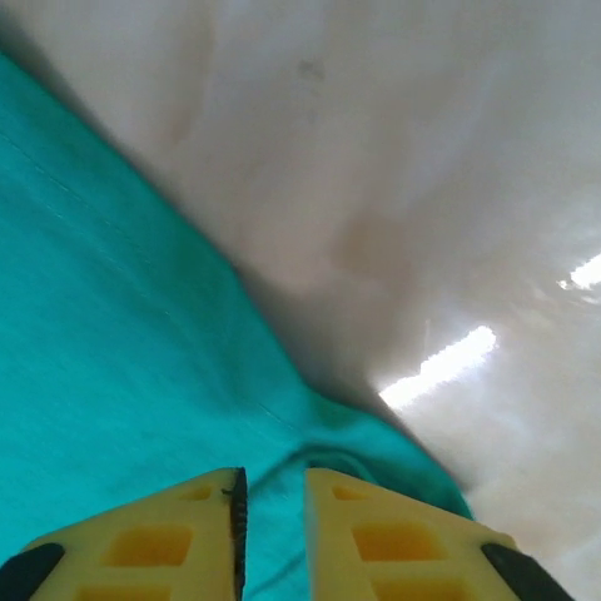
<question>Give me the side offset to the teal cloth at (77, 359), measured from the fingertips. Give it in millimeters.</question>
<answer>46 millimeters left</answer>
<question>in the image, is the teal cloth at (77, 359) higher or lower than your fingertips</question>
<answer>higher</answer>
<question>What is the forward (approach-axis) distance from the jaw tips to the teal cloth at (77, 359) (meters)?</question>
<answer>about 0.030 meters</answer>
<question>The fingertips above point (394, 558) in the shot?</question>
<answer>yes</answer>
